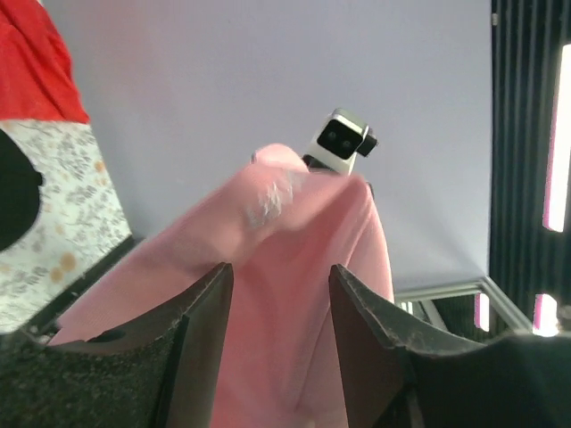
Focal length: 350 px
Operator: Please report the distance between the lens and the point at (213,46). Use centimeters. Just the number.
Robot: 80.7
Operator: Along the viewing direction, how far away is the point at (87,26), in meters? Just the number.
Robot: 0.796
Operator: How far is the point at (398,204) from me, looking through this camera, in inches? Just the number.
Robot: 37.0
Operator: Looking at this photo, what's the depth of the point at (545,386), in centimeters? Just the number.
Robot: 3.1
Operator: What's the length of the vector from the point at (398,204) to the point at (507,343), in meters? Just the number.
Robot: 0.947
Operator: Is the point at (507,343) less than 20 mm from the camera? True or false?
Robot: false
